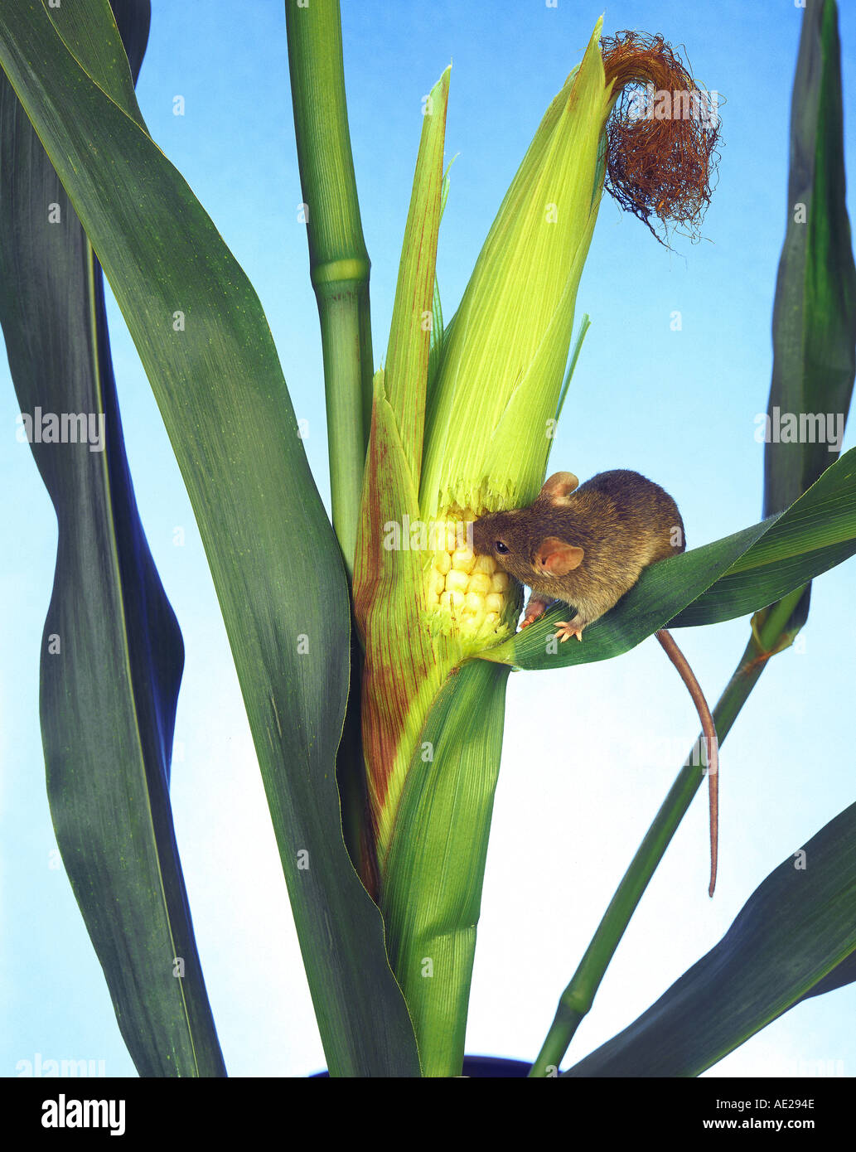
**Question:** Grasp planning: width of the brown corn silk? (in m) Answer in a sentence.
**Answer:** In reality, the brown corn silk is 0.036 metres wide.

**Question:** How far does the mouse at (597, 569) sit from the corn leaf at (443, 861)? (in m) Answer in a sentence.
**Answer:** The distance separating the corn leaf at (443, 861) and the mouse at (597, 569) is roughly 0.098 metres.

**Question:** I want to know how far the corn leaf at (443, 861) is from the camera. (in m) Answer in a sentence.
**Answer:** In camera coordinates, the corn leaf at (443, 861) has a depth of 0.321 metres.

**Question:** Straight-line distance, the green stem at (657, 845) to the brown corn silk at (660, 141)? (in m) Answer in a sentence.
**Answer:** The estimated distance from the brown corn silk at (660, 141) to the green stem at (657, 845) is 0.228 metres.

